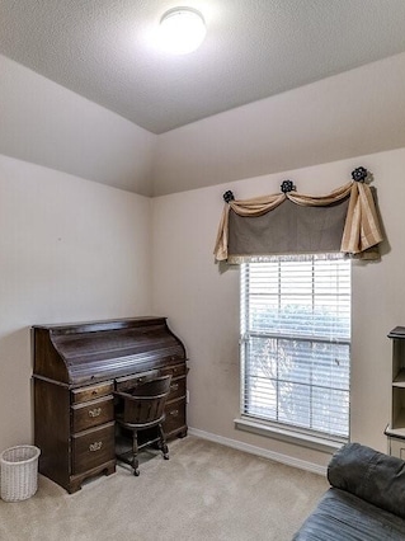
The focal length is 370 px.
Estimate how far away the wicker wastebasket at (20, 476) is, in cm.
255.7
